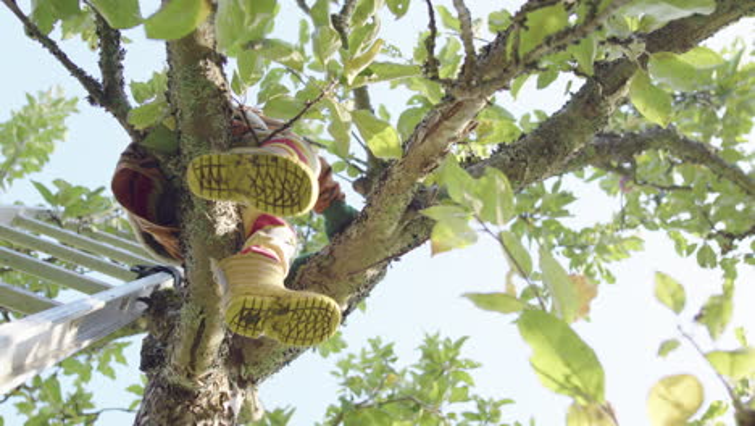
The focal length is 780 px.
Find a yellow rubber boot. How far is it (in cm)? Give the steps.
Pixel: (270, 291)
Edges: (246, 215), (307, 346)
Size in the image = sqrt((307 - 246)^2 + (346 - 215)^2) = 145 px
Real size: about 23.5 cm
Depth = focal length * real size / size in the image = 780 * 23.5 / 145 = 126.4 cm
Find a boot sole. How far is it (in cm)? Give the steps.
Pixel: (254, 181)
Edges: (187, 171), (315, 191)
Size in the image = sqrt((315 - 187)^2 + (191 - 171)^2) = 130 px
Real size: about 20.2 cm
Depth = focal length * real size / size in the image = 780 * 20.2 / 130 = 121.2 cm
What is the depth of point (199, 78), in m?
1.166
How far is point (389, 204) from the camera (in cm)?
132.9
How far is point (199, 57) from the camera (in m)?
1.156
